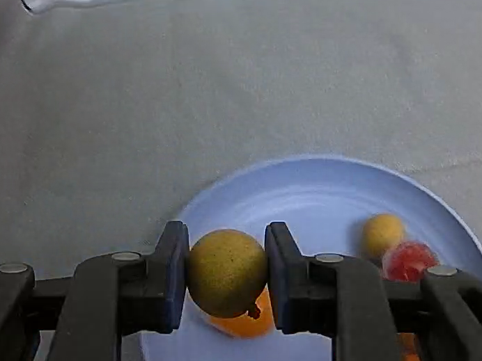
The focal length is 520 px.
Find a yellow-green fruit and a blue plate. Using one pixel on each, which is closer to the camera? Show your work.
Yellow-green fruit: at (227, 264), depth ≈ 12.5 cm
Blue plate: at (323, 195), depth ≈ 31.2 cm
Compare the depths: 12.5 < 31.2
Closer: yellow-green fruit
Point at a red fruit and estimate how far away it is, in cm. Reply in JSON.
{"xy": [405, 264], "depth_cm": 24.6}
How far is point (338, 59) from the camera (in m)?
0.412
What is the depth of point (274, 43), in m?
0.424
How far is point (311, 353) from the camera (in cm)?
25.3
